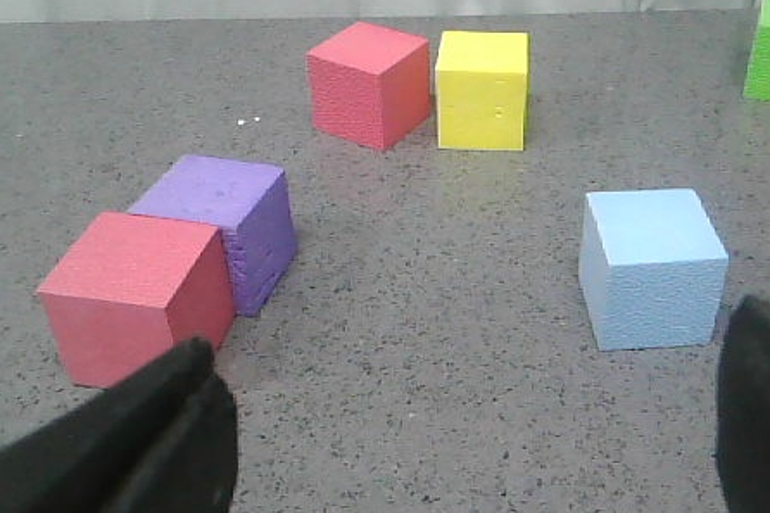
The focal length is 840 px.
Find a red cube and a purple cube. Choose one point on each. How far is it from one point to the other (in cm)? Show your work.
Red cube: pixel (138, 294), depth ~ 37.6 cm
Purple cube: pixel (223, 223), depth ~ 42.0 cm
Difference in the image plane ~ 3.8 cm
Depth difference = 42.0 - 37.6 = 4.4 cm
Straight-line distance = sqrt(difference in the image plane**2 + depth difference**2) = sqrt(3.8**2 + 4.4**2) = 5.8 cm
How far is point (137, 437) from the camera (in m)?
0.085
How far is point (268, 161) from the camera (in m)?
0.575
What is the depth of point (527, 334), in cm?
44.7
